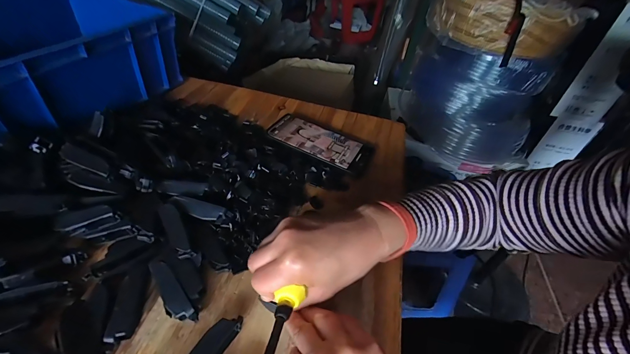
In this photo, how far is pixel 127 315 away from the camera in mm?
262

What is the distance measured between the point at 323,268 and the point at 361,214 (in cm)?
6.3

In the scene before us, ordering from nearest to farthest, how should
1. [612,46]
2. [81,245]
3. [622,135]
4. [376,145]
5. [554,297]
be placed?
[81,245] → [376,145] → [622,135] → [612,46] → [554,297]

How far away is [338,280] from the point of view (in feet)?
0.783

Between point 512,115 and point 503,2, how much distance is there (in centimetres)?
32.5

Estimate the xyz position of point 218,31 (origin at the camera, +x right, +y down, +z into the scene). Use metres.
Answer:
(-0.249, -0.376, 0.782)

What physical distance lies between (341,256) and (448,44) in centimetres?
77.5

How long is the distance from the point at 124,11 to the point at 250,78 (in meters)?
0.558

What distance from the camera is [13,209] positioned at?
28.5 centimetres

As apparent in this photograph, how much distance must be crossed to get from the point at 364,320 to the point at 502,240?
0.177 metres

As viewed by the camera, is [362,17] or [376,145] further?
[362,17]

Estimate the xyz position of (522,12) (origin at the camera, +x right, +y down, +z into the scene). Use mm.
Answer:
(461, -367, 673)

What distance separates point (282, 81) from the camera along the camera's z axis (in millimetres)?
1069

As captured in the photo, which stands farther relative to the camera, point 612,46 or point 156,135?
point 612,46

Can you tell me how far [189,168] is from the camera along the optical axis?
37.4cm

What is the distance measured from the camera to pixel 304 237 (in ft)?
0.773

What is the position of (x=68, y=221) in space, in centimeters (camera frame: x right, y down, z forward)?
(-24.3, 4.4, 29.8)

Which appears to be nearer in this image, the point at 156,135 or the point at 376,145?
the point at 156,135

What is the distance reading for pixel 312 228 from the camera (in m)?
0.245

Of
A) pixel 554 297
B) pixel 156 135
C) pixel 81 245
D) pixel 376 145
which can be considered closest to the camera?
pixel 81 245

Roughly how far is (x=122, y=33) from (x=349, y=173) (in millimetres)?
393

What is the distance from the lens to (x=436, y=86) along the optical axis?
0.907 meters

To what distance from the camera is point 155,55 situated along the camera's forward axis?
51.0cm
